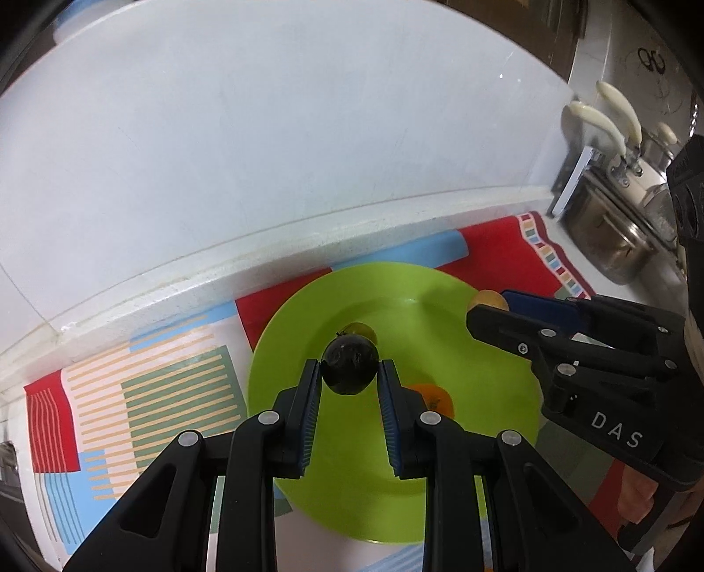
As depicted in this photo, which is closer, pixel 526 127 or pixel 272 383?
pixel 272 383

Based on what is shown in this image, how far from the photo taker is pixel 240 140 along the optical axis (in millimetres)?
131

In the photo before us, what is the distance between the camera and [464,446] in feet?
0.204

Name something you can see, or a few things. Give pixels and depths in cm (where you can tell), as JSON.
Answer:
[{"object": "steel pot", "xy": [616, 246]}, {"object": "dark round fruit", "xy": [350, 368], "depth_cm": 10.9}, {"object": "green plate", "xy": [492, 365], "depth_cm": 19.0}]

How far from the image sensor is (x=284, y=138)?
0.473 ft

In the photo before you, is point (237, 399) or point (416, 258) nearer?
point (237, 399)

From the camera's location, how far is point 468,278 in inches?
10.00

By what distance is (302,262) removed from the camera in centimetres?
21.4

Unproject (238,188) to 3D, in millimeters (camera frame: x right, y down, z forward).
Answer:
(-72, -72, 156)

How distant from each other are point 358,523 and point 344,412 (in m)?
0.076

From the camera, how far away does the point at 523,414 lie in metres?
0.159

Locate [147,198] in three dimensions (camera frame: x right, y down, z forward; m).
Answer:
(-0.124, -0.062, 0.123)

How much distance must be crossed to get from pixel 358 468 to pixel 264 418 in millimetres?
102

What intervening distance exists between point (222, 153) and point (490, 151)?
0.851 feet

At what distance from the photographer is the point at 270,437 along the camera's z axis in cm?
7.0

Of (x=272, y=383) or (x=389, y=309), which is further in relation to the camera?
(x=389, y=309)

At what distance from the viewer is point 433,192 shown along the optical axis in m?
0.246

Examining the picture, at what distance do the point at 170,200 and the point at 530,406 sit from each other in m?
0.291
